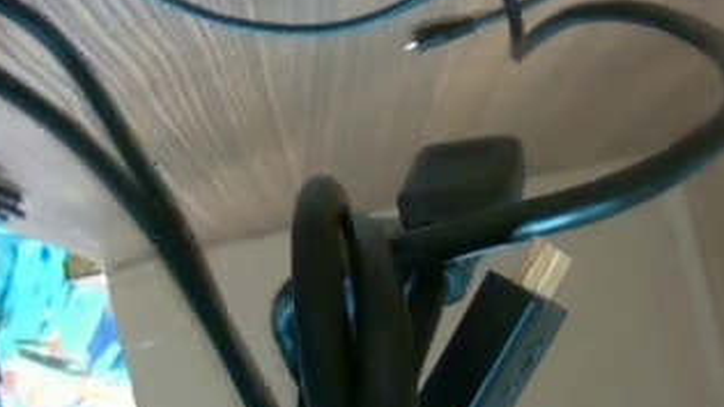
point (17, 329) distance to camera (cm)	241.0
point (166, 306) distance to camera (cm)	99.2
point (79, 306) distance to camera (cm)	241.9
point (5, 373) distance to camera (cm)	237.4
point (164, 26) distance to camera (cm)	40.0
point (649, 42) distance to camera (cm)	58.2
